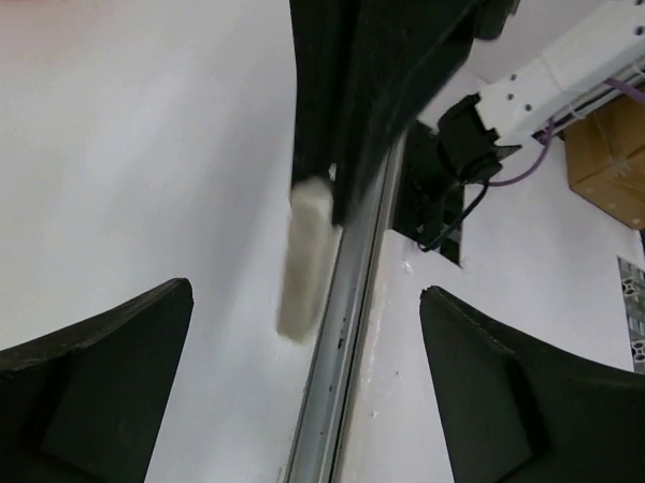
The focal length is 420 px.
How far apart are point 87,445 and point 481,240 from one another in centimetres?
59.4

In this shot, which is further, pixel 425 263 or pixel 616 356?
pixel 616 356

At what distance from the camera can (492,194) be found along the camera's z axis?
666 mm

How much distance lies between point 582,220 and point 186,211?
0.706m

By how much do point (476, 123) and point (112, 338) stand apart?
44.7cm

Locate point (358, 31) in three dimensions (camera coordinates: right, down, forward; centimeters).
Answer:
(0.9, -5.3, 10.6)

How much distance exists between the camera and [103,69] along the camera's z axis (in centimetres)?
42.8

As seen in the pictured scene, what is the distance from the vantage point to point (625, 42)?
0.341 m

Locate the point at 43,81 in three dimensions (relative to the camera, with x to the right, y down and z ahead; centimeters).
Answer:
(-26.3, -15.2, 39.4)

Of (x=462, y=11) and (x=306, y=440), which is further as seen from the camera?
(x=306, y=440)

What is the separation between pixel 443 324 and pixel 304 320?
47 millimetres

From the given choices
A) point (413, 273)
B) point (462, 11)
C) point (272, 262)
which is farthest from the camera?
point (413, 273)

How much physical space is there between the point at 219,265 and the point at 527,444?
36.5 centimetres

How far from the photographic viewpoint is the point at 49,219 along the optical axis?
0.353 m

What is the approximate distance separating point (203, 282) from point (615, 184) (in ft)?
2.438

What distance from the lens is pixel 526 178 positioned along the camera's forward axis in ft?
2.399

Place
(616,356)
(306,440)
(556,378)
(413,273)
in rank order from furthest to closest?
(616,356), (413,273), (306,440), (556,378)

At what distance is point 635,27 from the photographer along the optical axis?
1.098ft

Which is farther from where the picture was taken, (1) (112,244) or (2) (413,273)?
(2) (413,273)

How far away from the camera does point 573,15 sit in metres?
0.638

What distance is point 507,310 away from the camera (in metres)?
0.584

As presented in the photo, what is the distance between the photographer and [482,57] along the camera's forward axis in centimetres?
72.4

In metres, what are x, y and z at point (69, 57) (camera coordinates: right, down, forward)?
(-0.251, -0.183, 0.415)
